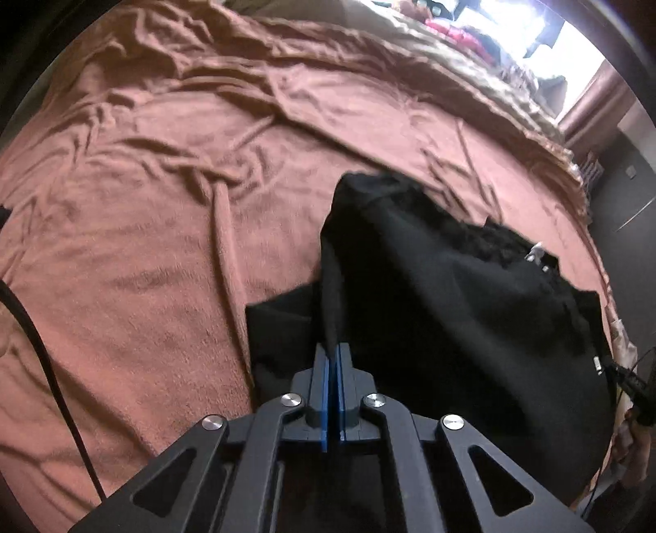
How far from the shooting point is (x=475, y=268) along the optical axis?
14.1 centimetres

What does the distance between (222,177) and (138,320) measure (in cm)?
12.2

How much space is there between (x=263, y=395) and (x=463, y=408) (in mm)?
105

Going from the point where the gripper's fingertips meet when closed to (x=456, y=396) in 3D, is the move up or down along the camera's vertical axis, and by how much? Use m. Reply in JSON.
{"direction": "down", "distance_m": 0.025}

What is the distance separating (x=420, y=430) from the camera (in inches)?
2.65

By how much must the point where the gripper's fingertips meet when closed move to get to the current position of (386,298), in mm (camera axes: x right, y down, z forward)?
(30, -27, 1)

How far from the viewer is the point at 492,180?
0.323 m

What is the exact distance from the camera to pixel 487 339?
4.62 inches

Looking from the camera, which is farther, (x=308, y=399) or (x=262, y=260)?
(x=262, y=260)

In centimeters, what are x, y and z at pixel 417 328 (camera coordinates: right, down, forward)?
(4.4, 2.2, 12.1)

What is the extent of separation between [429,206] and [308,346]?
0.402 ft

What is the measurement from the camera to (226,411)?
0.105 m

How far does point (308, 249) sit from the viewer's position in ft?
0.548

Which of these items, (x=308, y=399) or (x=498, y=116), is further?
(x=498, y=116)

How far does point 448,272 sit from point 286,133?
20.4 centimetres

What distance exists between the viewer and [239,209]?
165 millimetres

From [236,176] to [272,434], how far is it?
7.11 inches

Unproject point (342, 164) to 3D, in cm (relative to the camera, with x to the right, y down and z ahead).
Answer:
(1.2, -11.3, 22.1)

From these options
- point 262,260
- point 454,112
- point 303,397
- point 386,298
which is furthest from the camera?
point 454,112

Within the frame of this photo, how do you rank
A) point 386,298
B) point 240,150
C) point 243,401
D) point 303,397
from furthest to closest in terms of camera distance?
point 240,150 > point 386,298 > point 243,401 > point 303,397

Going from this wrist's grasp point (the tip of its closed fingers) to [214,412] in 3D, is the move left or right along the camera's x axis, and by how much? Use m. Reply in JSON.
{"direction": "left", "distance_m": 0.057}

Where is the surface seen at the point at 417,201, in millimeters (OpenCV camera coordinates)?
(59, -57, 159)

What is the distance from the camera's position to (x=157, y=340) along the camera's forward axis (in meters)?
0.108

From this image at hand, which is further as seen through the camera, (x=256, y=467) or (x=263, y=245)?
(x=263, y=245)

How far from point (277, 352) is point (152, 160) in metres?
0.195

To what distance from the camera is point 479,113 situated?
0.427 m

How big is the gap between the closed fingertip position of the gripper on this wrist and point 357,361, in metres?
0.016
